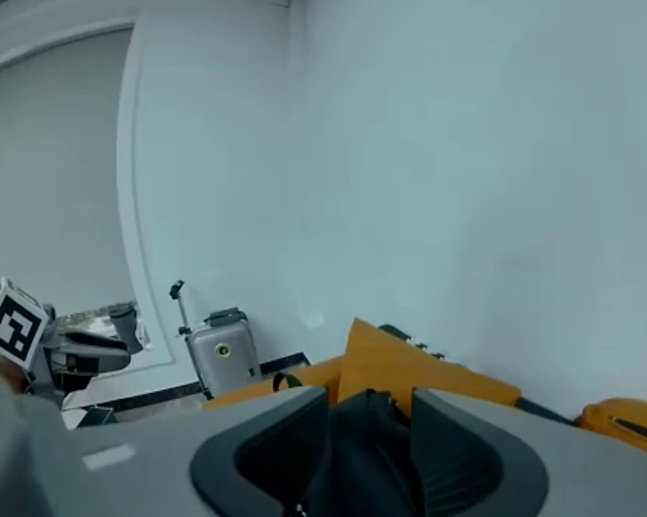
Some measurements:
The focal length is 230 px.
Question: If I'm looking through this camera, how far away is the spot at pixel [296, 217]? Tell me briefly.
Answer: Somewhere near 148.1 centimetres.

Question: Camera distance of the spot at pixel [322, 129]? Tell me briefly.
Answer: 110.5 centimetres or so.

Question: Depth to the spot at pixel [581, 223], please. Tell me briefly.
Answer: Close to 24.7 centimetres.

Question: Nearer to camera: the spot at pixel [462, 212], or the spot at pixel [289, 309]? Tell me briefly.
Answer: Pretty sure it's the spot at pixel [462, 212].

